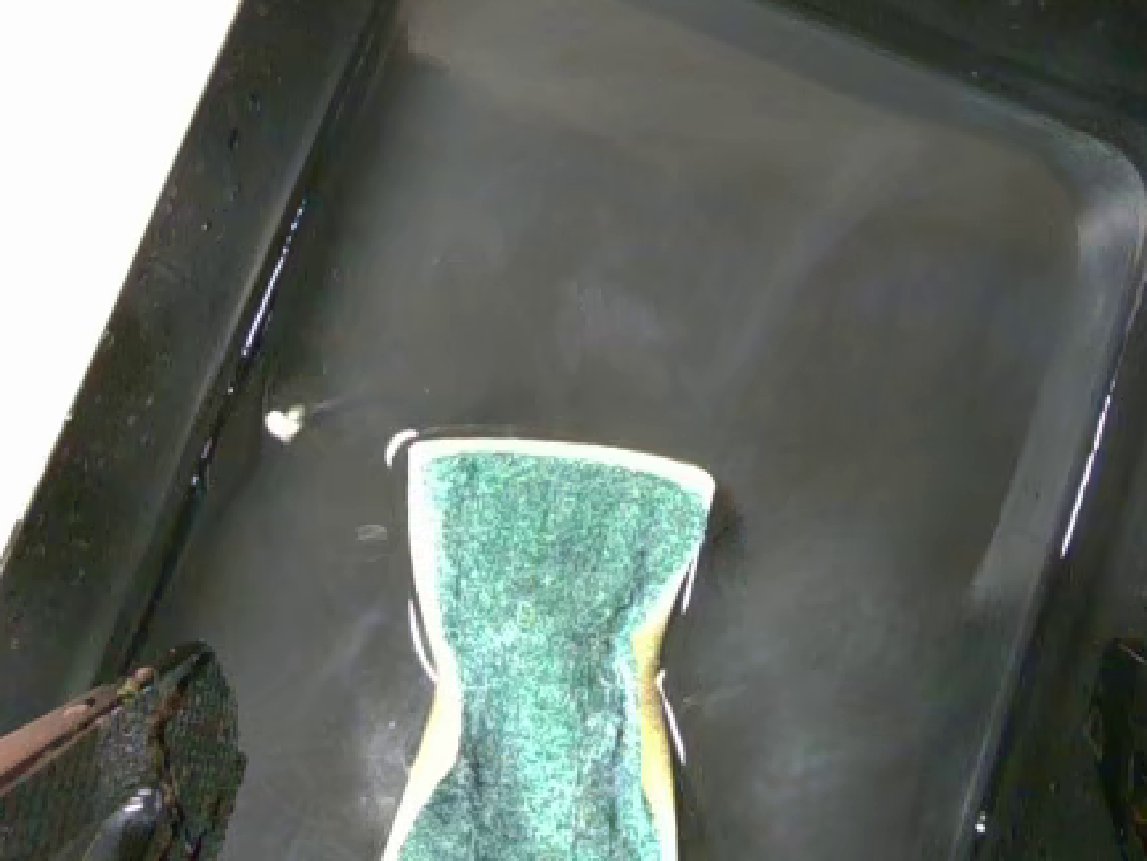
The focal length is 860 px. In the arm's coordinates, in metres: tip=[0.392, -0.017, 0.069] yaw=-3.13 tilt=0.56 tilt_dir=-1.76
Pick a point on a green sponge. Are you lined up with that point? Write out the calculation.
Green sponge: pixel (552, 525)
Spot straight below the gripper: (619, 613)
Offset right in the picture ≈ -0.012 m
Offset up in the picture ≈ 0.015 m
Picture right, in the arm's axes = (cos(yaw), sin(yaw)) = (cos(-3.13), sin(-3.13)) = (-1.000, -0.012)
Picture up, in the arm's axes = (-sin(yaw), cos(yaw)) = (0.012, -1.000)
Move = offset right × picture right + offset up × picture up = -0.012 × (-1.000, -0.012) + 0.015 × (0.012, -1.000) = (0.012, -0.015) m
Goal = tip + move = (0.392, -0.017) + (0.012, -0.015) = (0.404, -0.032) m
Distance to move = √(0.012² + (-0.015)²) = 0.019 m
Lined up (within 0.02 m)? 0.019 < 0.02, so yes
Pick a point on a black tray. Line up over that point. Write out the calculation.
Black tray: pixel (817, 197)
Spot straight below the gripper: (619, 613)
Offset right in the picture ≈ 0.042 m
Offset up in the picture ≈ 0.083 m
Picture right, in the arm's axes = (cos(yaw), sin(yaw)) = (cos(-3.13), sin(-3.13)) = (-1.000, -0.012)
Picture up, in the arm's axes = (-sin(yaw), cos(yaw)) = (0.012, -1.000)
Move = offset right × picture right + offset up × picture up = 0.042 × (-1.000, -0.012) + 0.083 × (0.012, -1.000) = (-0.041, -0.084) m
Goal = tip + move = (0.392, -0.017) + (-0.041, -0.084) = (0.351, -0.101) m
Distance to move = √((-0.041)² + (-0.084)²) = 0.093 m
Lined up before the move (within 0.02 m)? 0.093 ≥ 0.02, so no
